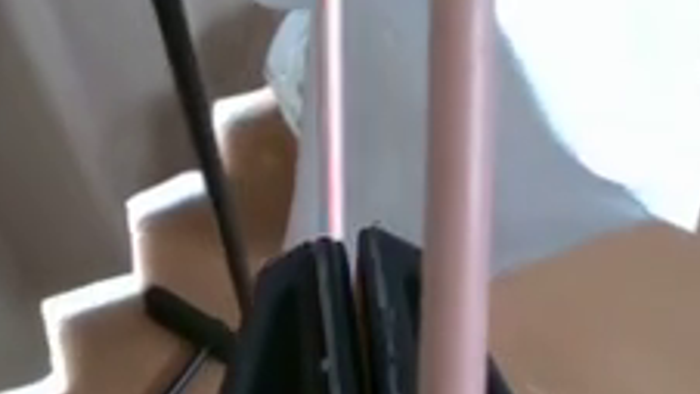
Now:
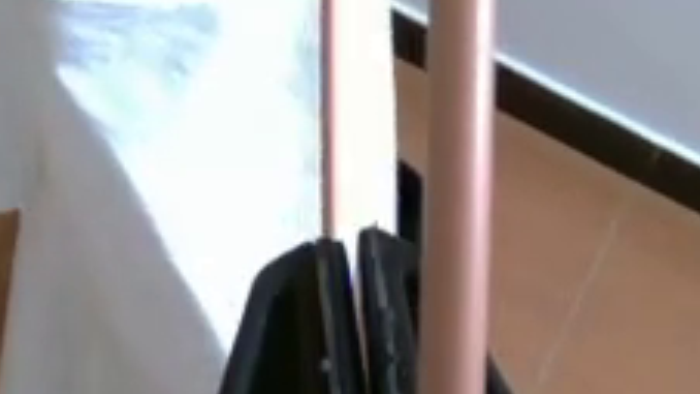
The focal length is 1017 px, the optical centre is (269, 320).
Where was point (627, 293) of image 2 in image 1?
out of view
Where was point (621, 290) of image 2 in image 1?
out of view
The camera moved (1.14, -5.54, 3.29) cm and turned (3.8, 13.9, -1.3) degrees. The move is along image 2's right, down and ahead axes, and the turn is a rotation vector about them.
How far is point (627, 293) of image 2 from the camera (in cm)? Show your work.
Match in image 1: out of view, so can't triangulate
Depth by eye: about 159.8 cm
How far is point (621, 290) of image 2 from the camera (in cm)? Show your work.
Match in image 1: out of view, so can't triangulate
Depth by eye: about 160.0 cm
